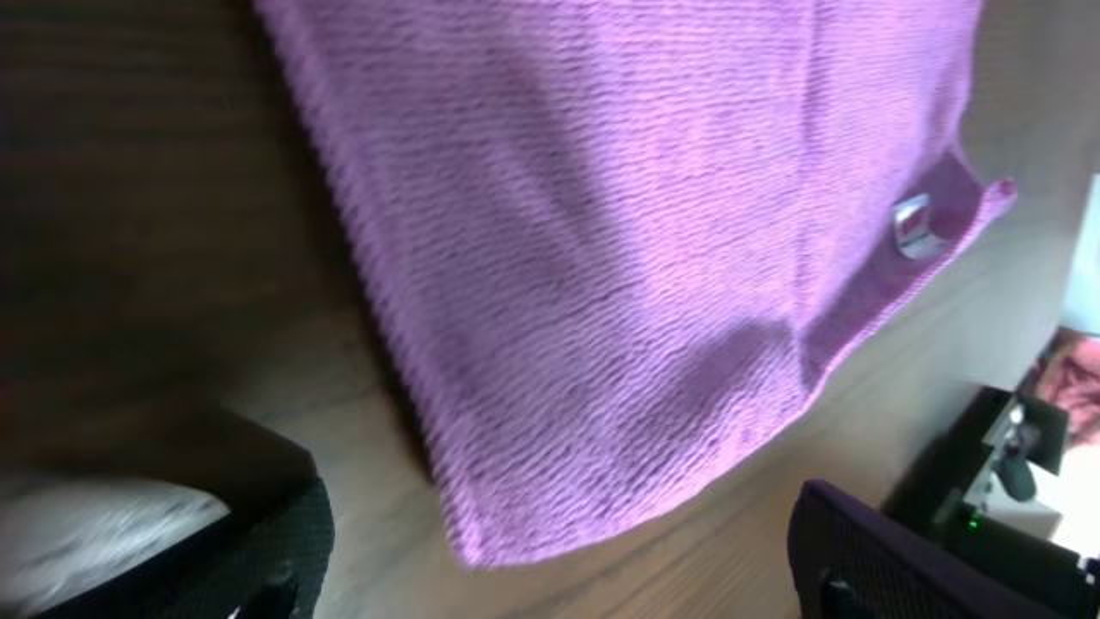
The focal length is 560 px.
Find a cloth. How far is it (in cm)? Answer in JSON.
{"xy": [624, 169], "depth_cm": 12.4}
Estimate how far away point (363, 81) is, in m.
0.085
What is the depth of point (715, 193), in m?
0.149
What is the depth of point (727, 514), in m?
0.205
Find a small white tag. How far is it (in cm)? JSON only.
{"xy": [918, 243], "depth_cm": 23.3}
